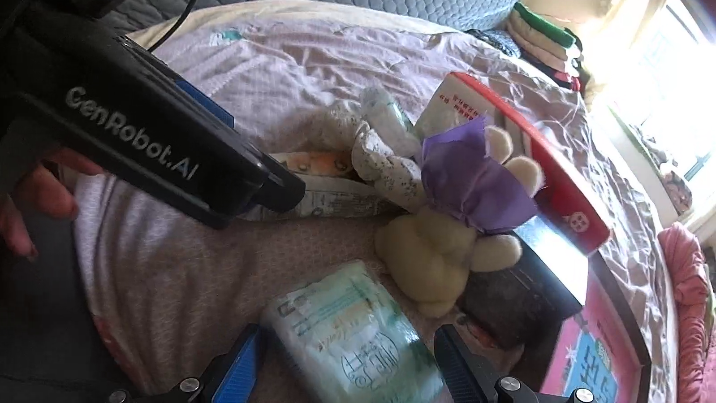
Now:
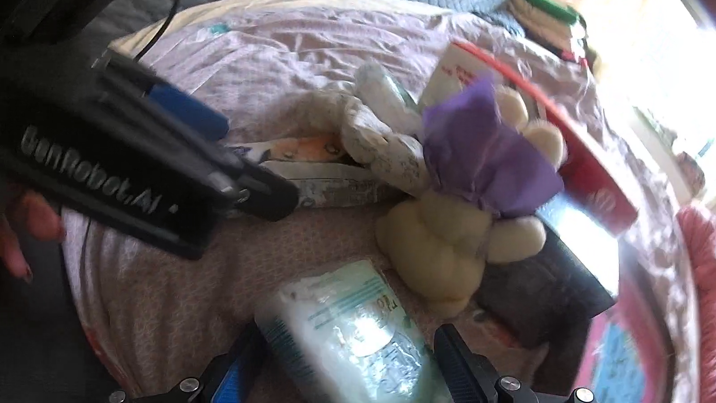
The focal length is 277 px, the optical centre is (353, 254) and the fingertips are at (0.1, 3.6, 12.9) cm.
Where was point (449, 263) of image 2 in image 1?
[439, 271]
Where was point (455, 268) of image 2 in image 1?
[444, 276]
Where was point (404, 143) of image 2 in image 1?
[405, 166]
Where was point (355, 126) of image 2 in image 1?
[365, 149]
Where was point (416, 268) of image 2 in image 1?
[410, 274]
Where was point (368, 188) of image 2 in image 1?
[370, 203]
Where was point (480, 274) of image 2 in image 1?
[464, 281]
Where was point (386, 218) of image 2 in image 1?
[386, 229]
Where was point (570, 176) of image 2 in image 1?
[546, 201]
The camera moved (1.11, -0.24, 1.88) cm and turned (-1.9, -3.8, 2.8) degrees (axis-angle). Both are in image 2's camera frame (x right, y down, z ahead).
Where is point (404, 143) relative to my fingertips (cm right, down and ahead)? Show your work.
Same point in image 1: (405, 166)
Lens distortion: too large to triangulate
Depth: about 11.4 cm
Right of the camera: about 2.3 cm
Down from the camera: about -4.9 cm
Offset = (right, down, depth) - fingertips = (2.3, -4.9, 11.4) - (0.1, 3.6, 12.9) = (2.2, -8.5, -1.5) cm
If I closed now, would that point be between the fingertips? no
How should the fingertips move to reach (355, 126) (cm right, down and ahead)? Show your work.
Same point in image 1: (365, 149)
Lens distortion: small
Corrected for the turn = (365, 149) rotated by (1.9, 3.8, -2.8) degrees = (378, 137)
Disparity in x = 378 - 355 = 23 px
Pixels from centre = 378 - 353 = 25 px
Depth = (focal length * move right - pixels from centre * move ahead) / disparity = (277 * 1.11 - 25 * 1.88) / 23 = (307.47 - 47) / 23 = 260.47 / 23 = 11.3 cm
Right of the camera: about 0.1 cm
Down from the camera: about -5.7 cm
Offset = (right, down, depth) - fingertips = (0.1, -5.7, 11.3) - (0.1, 3.6, 12.9) = (0.0, -9.3, -1.6) cm
If I closed now, would that point be between the fingertips? no
